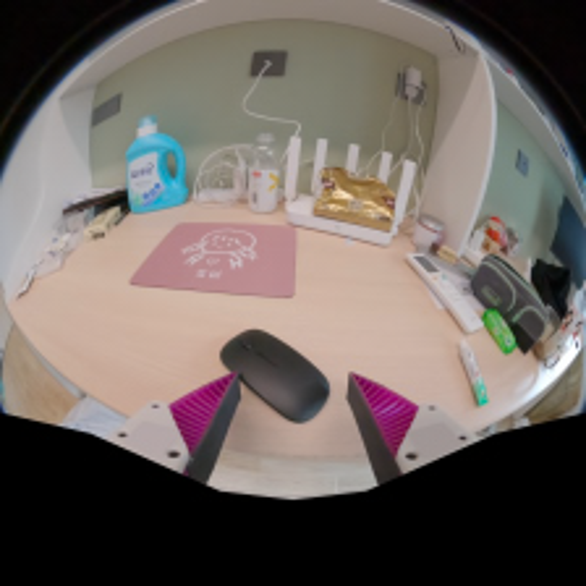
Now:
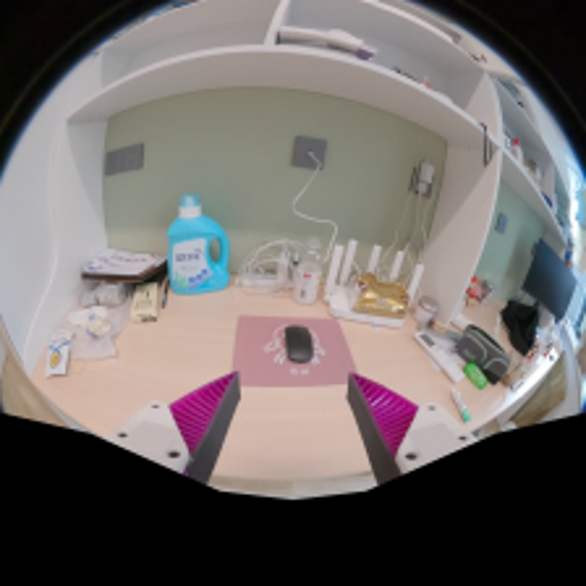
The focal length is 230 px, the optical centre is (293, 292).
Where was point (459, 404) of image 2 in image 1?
[471, 370]
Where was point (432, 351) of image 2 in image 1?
[433, 280]
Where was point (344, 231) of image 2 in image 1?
[317, 136]
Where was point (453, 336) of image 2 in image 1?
[468, 271]
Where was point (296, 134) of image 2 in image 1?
[255, 50]
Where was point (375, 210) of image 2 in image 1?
[354, 113]
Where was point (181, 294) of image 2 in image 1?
[139, 213]
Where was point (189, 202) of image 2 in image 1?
[146, 123]
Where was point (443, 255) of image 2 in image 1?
[448, 165]
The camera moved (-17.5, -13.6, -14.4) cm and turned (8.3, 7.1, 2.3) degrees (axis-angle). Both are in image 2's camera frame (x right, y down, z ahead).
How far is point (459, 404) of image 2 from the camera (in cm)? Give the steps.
Same point in image 1: (471, 370)
Lens distortion: too large to triangulate
Estimated depth: about 36.5 cm
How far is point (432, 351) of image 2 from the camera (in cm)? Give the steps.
Same point in image 1: (433, 280)
Lens distortion: too large to triangulate
Estimated depth: about 50.4 cm
